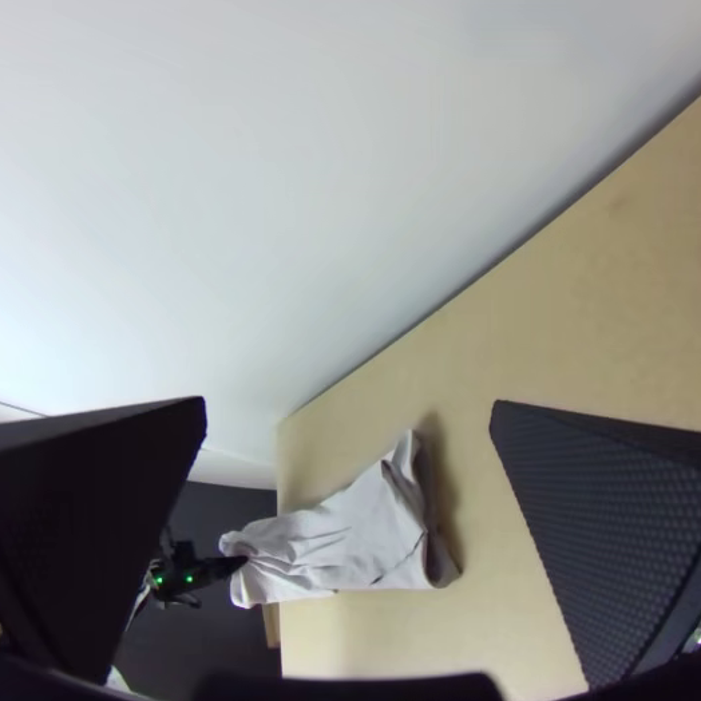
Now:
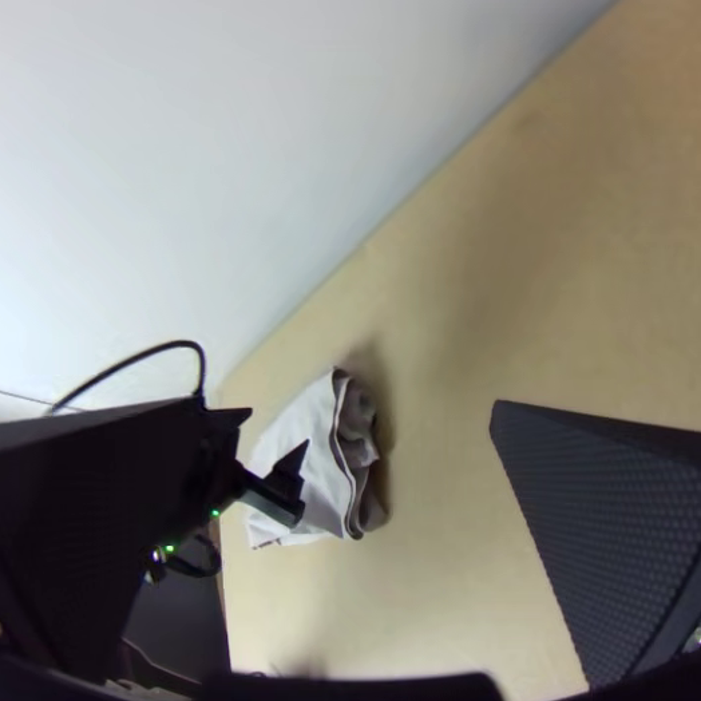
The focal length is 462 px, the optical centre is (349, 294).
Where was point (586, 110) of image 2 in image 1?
[669, 205]
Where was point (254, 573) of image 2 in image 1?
[312, 613]
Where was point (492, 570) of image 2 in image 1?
[557, 632]
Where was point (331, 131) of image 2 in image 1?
[411, 207]
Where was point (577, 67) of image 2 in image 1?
[660, 155]
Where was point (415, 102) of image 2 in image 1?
[496, 179]
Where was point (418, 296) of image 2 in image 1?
[494, 373]
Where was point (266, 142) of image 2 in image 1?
[345, 216]
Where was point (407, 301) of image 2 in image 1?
[482, 377]
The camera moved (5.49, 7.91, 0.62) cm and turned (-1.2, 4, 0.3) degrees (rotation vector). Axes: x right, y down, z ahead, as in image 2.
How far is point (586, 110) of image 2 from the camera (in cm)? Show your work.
Same point in image 1: (669, 205)
Lens distortion: too large to triangulate
Depth by eye: about 36.3 cm
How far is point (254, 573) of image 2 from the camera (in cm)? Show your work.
Same point in image 1: (312, 613)
Lens distortion: too large to triangulate
Depth by eye: about 70.4 cm
